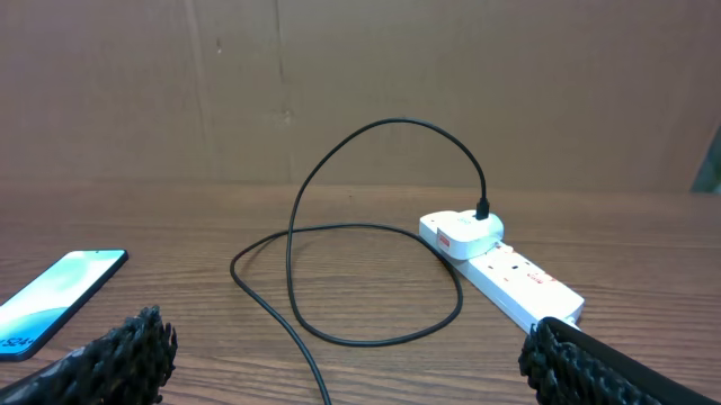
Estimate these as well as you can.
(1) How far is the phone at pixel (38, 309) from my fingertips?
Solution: About 415 millimeters from the phone at pixel (38, 309).
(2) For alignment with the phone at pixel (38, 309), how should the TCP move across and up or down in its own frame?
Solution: Move the gripper 315 millimeters left and 174 millimeters down.
